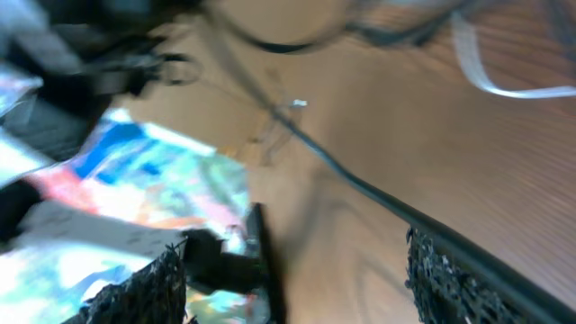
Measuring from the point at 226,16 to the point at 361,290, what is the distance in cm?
78.8

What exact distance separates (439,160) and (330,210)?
18.0cm

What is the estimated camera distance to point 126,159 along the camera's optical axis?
965mm

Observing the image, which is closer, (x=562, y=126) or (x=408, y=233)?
(x=562, y=126)

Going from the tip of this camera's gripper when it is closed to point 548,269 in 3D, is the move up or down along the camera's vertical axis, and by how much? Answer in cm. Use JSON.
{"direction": "down", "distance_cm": 3.5}

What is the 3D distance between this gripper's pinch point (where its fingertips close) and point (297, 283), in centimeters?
37.4

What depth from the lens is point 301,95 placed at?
724 mm

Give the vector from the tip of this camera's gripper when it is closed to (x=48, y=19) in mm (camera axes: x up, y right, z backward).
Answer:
(88, -90, -15)

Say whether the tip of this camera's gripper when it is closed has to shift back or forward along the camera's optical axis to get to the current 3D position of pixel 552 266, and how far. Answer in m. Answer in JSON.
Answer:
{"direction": "forward", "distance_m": 0.089}

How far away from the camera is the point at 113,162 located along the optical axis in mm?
959

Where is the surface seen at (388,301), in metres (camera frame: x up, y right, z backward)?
(-0.137, 0.100, -0.283)

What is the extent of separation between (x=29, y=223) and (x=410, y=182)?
456 millimetres

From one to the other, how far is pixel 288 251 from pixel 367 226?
0.19 meters

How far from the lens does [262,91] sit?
0.94 meters

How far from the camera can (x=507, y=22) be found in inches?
10.90

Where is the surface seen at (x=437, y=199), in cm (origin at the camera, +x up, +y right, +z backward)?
(-3.7, 14.5, -27.6)

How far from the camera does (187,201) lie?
42.25 inches

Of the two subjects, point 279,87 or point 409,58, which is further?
point 279,87

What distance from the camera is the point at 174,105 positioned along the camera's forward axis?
0.91 meters

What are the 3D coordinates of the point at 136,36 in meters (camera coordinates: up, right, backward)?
(0.057, -0.068, -0.133)

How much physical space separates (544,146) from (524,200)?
42 mm

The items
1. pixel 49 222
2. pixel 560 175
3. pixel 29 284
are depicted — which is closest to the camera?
pixel 560 175

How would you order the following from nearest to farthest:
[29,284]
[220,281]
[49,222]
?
[49,222] → [220,281] → [29,284]

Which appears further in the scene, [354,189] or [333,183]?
[333,183]

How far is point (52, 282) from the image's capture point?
3.678 feet

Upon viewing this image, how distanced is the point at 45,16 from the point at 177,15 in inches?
1.93

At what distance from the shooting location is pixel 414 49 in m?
0.39
